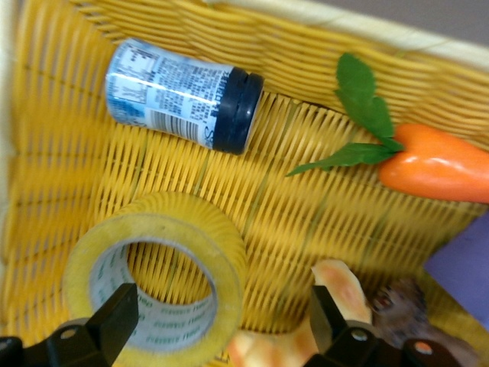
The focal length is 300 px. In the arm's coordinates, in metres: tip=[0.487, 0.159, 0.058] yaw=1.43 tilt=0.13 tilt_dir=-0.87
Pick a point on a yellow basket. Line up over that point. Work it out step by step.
Yellow basket: at (80, 164)
Going straight down, the gripper lands at: (229, 281)
Error right in the image ≈ -0.107 m
Error up in the image ≈ 0.065 m
Image right, in the arm's axes = (cos(yaw), sin(yaw)) = (cos(1.43), sin(1.43)) = (0.140, 0.990)
Image up, in the arm's axes = (-sin(yaw), cos(yaw)) = (-0.990, 0.140)
Move = error right × image right + error up × image up = -0.107 × (0.140, 0.990) + 0.065 × (-0.990, 0.140) = (-0.079, -0.097) m
New position = tip + move = (0.487, 0.159) + (-0.079, -0.097) = (0.408, 0.062) m
Length of the move = √((-0.079)² + (-0.097)²) = 0.125 m
Lined up to begin with (within 0.02 m)? 0.125 ≥ 0.02, so no
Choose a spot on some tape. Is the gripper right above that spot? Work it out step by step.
Tape: at (173, 334)
Going straight down, the gripper lands at: (229, 281)
Error right in the image ≈ -0.044 m
Error up in the image ≈ -0.053 m
Image right, in the arm's axes = (cos(yaw), sin(yaw)) = (cos(1.43), sin(1.43)) = (0.140, 0.990)
Image up, in the arm's axes = (-sin(yaw), cos(yaw)) = (-0.990, 0.140)
Move = error right × image right + error up × image up = -0.044 × (0.140, 0.990) + (-0.053) × (-0.990, 0.140) = (0.046, -0.051) m
New position = tip + move = (0.487, 0.159) + (0.046, -0.051) = (0.533, 0.108) m
Length of the move = √(0.046² + (-0.051)²) = 0.069 m
Lined up (within 0.02 m)? 0.069 ≥ 0.02, so no
